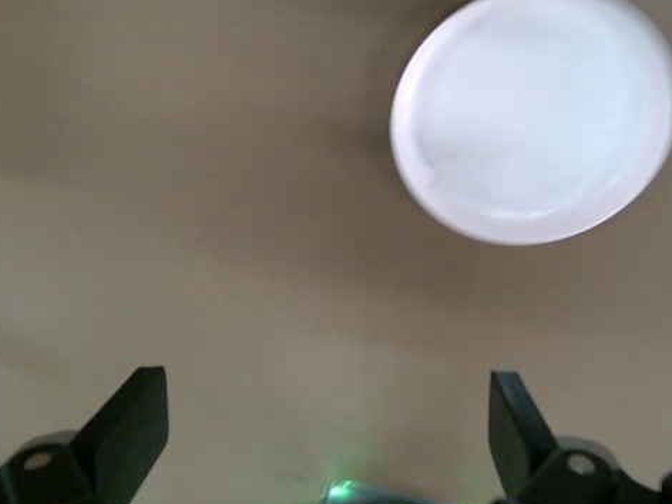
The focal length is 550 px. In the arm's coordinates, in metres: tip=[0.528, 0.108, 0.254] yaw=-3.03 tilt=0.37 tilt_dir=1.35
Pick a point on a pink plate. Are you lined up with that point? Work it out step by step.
Pink plate: pixel (537, 111)
Spot straight below the gripper: (393, 114)
Gap right in the image ≈ 0.099 m
Gap up in the image ≈ -0.002 m
Image right, in the arm's axes = (cos(yaw), sin(yaw)) = (cos(-3.03), sin(-3.03)) = (-0.994, -0.111)
Image up, in the arm's axes = (-sin(yaw), cos(yaw)) = (0.111, -0.994)
Move = gap right · image right + gap up · image up = 0.099 · (-0.994, -0.111) + (-0.002) · (0.111, -0.994) = (-0.099, -0.009) m
Goal = tip + move = (0.528, 0.108) + (-0.099, -0.009) = (0.429, 0.099) m
Length of the move = √((-0.099)² + (-0.009)²) = 0.099 m
Lined up (within 0.02 m)? 0.099 ≥ 0.02, so no
